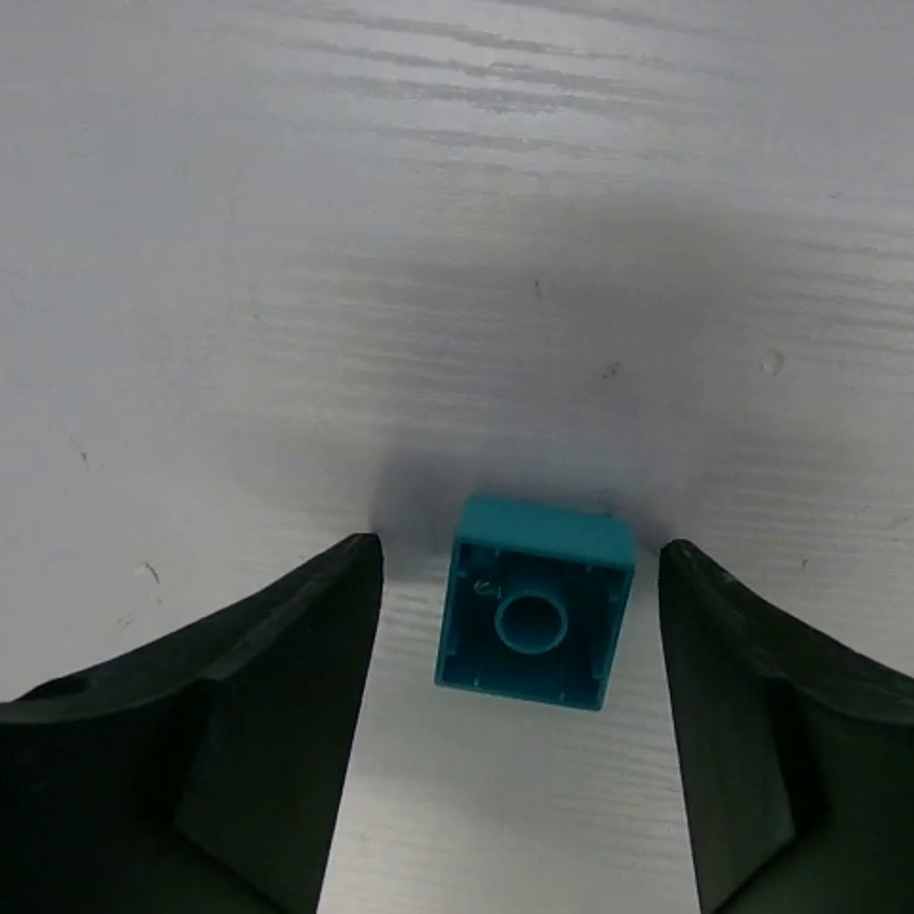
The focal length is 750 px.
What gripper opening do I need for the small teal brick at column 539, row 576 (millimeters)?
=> about 31 mm
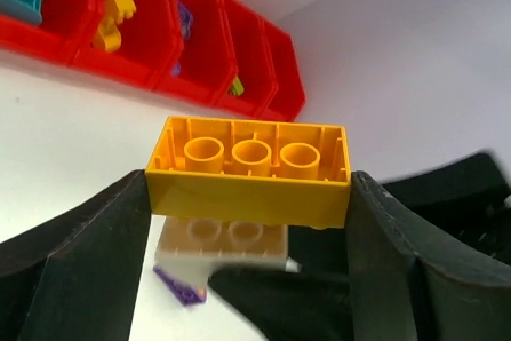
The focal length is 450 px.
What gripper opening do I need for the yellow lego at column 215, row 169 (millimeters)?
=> about 34 mm
